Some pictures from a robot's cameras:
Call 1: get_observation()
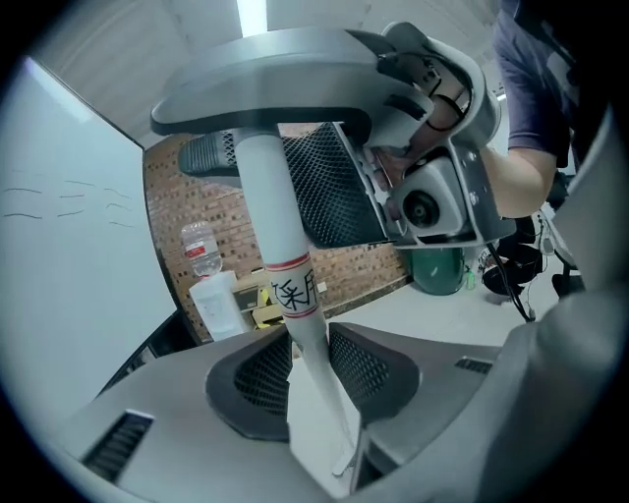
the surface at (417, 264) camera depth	4.3ft.
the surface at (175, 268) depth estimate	4.0ft.
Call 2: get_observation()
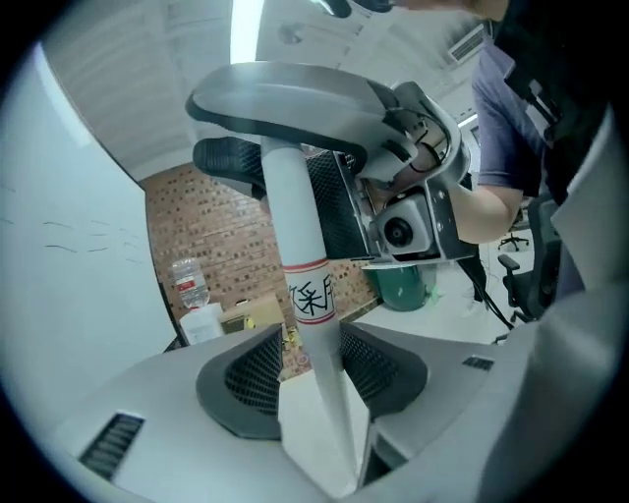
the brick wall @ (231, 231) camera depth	4.8ft.
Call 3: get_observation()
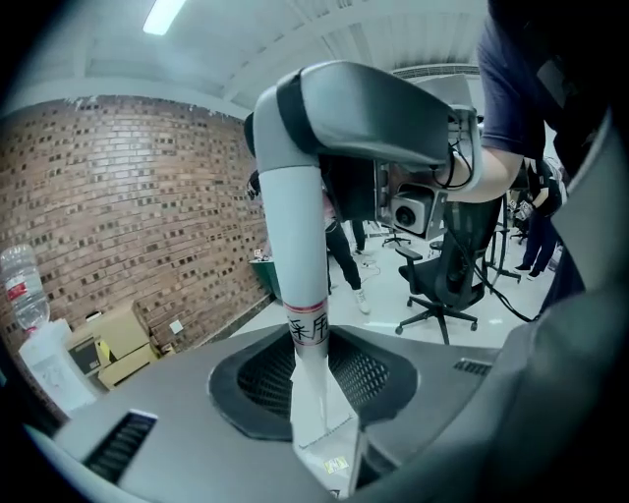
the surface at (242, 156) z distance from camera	5.3ft.
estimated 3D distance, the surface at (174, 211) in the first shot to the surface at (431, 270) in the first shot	8.7ft.
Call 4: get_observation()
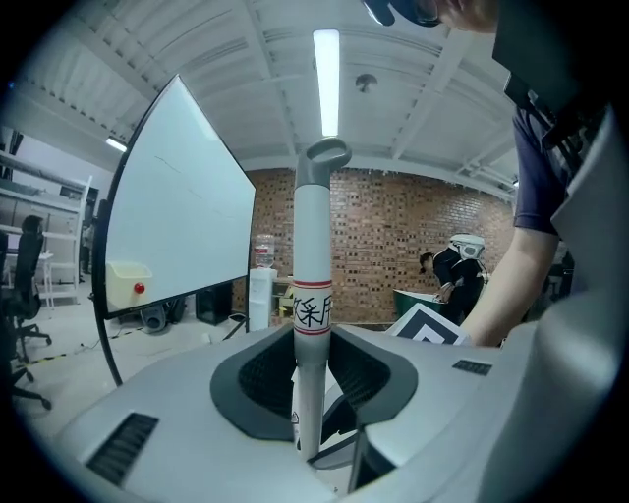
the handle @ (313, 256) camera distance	0.3ft.
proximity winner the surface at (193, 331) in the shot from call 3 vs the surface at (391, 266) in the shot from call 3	The surface at (193, 331) in the shot from call 3.
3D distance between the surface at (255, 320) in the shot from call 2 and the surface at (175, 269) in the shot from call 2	2.7ft.
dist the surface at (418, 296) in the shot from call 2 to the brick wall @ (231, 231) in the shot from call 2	7.3ft.
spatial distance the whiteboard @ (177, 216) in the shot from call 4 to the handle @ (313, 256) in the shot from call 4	2.4ft.
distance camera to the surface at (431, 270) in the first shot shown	4.0ft.
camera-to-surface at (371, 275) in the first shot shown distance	5.3ft.
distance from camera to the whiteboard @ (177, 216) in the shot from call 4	1.7ft.
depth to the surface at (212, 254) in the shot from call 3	4.2ft.
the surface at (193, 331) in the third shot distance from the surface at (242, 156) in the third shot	6.6ft.
